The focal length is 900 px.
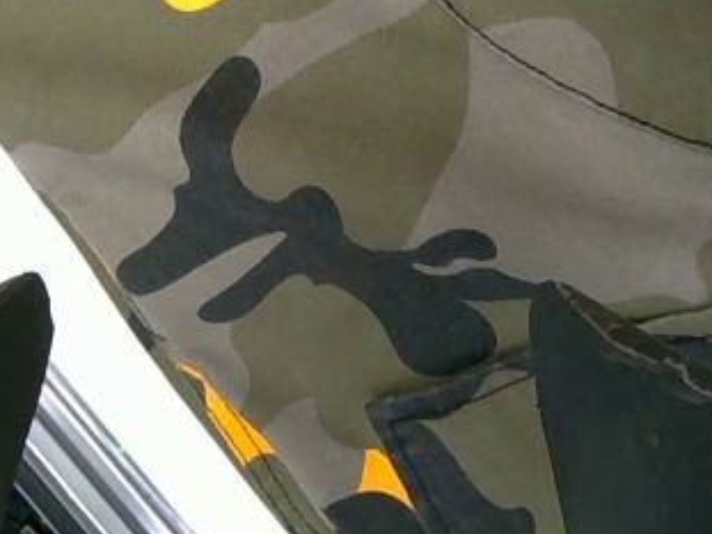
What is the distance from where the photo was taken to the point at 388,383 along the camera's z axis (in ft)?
0.844

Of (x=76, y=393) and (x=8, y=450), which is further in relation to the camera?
(x=76, y=393)

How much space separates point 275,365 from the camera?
269 mm

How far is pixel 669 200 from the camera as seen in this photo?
203mm

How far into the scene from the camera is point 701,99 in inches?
7.67

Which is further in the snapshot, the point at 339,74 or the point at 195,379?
the point at 195,379

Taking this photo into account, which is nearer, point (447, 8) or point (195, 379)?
point (447, 8)

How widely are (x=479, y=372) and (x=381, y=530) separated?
0.219 feet

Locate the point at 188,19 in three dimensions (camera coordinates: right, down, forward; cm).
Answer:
(-4.5, -6.7, 23.7)

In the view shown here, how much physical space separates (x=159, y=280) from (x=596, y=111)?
137 mm

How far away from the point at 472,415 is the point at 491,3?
106 mm

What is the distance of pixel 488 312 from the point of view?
0.233 metres

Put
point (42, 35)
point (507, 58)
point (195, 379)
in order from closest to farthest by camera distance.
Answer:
point (507, 58) < point (42, 35) < point (195, 379)

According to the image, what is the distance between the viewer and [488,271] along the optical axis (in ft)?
0.725

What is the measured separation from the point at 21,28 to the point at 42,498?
0.204 meters

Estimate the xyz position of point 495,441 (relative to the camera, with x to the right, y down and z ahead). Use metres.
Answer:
(0.036, 0.045, 0.240)

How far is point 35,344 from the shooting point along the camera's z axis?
0.142 metres

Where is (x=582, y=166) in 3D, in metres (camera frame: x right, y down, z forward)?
(0.052, -0.023, 0.208)

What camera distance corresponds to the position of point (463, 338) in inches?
9.45

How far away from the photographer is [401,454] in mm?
258

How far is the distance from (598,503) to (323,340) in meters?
0.149

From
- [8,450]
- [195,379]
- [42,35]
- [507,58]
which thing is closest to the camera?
[8,450]

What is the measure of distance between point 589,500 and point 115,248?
18.6cm
